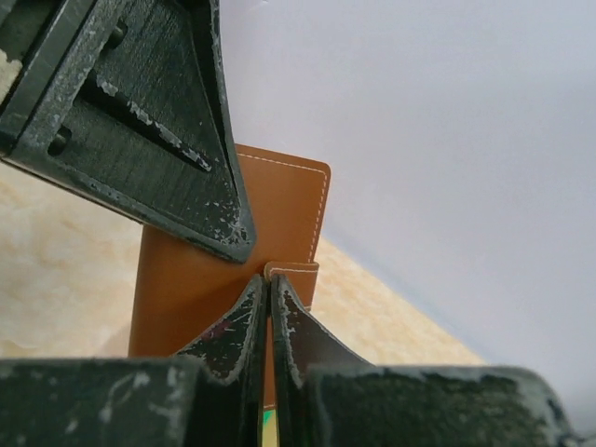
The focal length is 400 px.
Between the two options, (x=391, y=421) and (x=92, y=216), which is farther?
(x=92, y=216)

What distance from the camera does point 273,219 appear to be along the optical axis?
5.99 inches

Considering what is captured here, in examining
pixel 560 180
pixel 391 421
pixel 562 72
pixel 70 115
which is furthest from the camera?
pixel 560 180

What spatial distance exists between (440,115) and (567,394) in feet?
1.913

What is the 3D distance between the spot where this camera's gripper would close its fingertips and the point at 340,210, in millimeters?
584

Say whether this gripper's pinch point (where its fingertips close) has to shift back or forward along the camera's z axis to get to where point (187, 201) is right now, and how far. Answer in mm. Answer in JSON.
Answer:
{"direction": "back", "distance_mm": 26}

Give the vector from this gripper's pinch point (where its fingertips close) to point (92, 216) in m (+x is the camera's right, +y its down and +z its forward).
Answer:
(-0.249, -0.030, 0.347)

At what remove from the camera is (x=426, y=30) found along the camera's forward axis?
0.563 metres

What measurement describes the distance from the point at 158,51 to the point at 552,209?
66.1cm

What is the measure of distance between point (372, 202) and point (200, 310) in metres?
0.583

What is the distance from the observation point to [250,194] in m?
0.145

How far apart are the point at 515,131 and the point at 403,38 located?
0.208m

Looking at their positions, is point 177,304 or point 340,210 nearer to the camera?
point 177,304

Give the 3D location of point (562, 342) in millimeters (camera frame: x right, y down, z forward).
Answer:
(461, 208, 715)

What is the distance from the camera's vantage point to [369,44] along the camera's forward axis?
59.2cm

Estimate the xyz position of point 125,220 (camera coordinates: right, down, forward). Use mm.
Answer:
(-228, -4, 520)

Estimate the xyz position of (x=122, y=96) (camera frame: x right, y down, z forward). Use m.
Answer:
(-0.043, -0.031, 0.097)

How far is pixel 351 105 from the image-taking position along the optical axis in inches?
25.11

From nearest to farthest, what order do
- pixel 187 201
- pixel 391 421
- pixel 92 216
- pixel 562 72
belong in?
pixel 391 421, pixel 187 201, pixel 92 216, pixel 562 72

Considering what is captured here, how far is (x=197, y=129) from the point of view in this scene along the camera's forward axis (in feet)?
0.397

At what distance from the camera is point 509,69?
55.4 cm

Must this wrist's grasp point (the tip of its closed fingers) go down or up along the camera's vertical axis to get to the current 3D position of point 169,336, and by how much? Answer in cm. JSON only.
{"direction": "down", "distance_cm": 1.9}

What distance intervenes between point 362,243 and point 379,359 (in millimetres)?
214

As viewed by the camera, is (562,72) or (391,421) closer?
(391,421)

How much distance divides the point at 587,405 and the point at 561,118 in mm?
553

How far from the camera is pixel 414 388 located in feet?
0.107

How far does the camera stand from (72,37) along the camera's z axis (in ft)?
0.268
